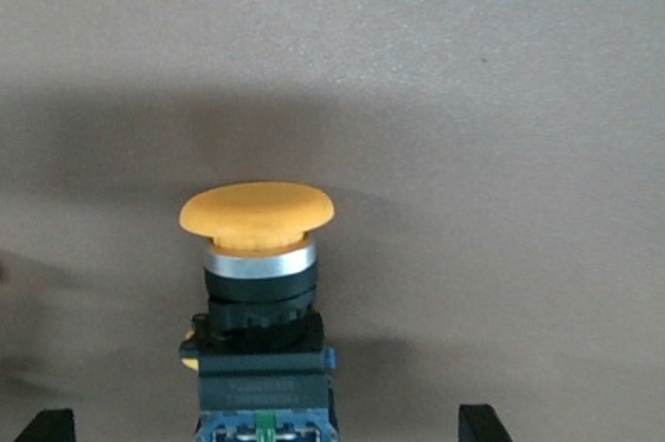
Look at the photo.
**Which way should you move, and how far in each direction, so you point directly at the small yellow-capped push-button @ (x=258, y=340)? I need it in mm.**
2 left, 18 up

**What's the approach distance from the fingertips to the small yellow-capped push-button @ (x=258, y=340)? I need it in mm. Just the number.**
7

